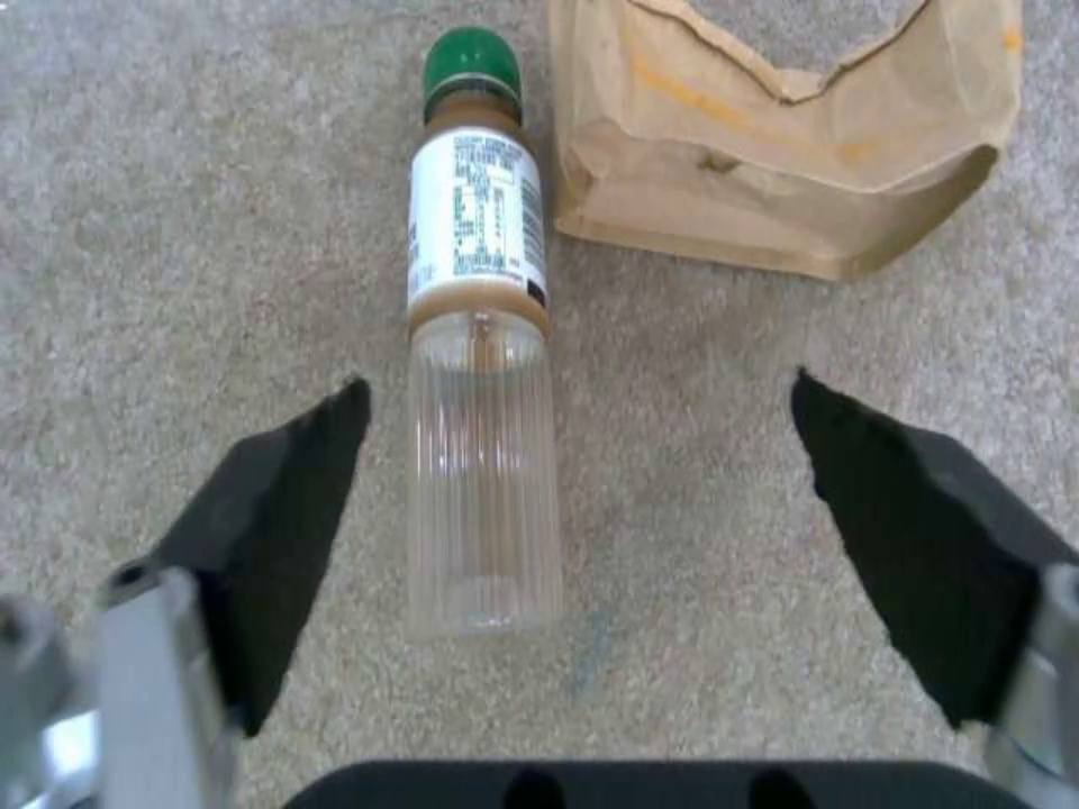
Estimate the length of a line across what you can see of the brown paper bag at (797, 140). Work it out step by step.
Actual size ≈ 12.7 cm
Opposite edges: (555, 140), (1007, 140)
Size in the image = 1007 − 555 = 452 px
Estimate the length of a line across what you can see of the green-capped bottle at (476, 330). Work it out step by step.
Actual size ≈ 4.9 cm
Opposite edges: (408, 332), (549, 329)
Size in the image = √((549 − 408)² + (332 − 329)²) = 141 px
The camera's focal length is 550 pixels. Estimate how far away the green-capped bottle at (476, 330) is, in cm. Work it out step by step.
Depth = focal length × actual size ÷ size in the image = 550 × 4.9 ÷ 141 = 19.1 cm
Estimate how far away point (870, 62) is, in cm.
19.2
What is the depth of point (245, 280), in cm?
22.9
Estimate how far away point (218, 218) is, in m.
0.234
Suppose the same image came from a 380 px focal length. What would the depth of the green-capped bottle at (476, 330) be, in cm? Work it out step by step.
Depth = focal length × actual size ÷ size in the image = 380 × 4.9 ÷ 141 = 13.2 cm
